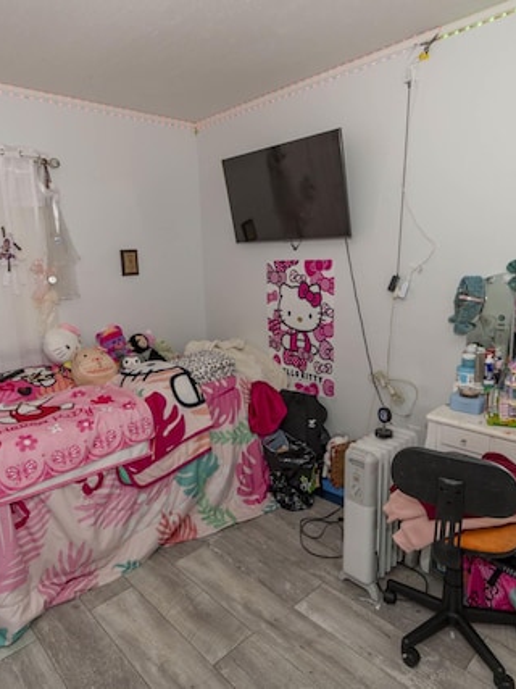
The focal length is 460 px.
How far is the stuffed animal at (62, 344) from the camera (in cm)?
271.5
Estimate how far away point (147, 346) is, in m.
3.065
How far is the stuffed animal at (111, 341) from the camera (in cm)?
291.0
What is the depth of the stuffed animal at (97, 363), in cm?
260.2
